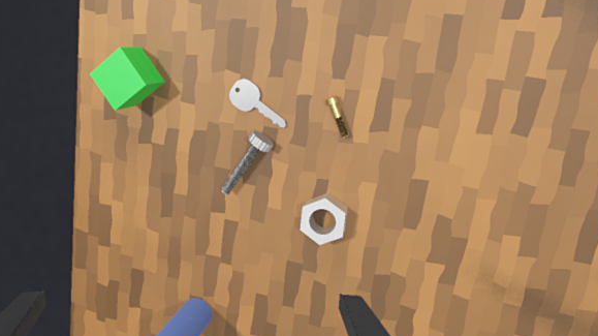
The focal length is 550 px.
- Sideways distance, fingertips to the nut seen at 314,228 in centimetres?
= 7.5 to the right
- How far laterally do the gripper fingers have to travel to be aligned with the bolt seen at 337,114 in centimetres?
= 8.8 to the right
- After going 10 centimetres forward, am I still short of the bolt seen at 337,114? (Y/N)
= Y
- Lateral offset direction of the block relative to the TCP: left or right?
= left
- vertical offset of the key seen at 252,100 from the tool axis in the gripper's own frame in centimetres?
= 1.1 up
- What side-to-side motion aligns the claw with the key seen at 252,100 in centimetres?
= 2.7 to the right
